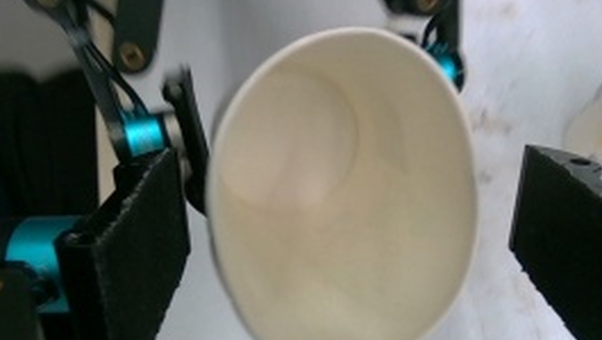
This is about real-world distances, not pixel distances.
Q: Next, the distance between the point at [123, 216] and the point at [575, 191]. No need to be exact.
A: 8cm
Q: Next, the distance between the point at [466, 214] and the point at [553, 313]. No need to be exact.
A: 11cm
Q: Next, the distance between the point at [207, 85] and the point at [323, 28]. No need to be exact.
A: 7cm
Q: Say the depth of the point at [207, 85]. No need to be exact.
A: 25cm
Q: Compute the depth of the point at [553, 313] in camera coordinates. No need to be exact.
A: 21cm
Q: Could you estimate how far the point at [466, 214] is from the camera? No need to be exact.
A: 13cm
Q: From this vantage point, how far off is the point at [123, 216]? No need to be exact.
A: 8cm
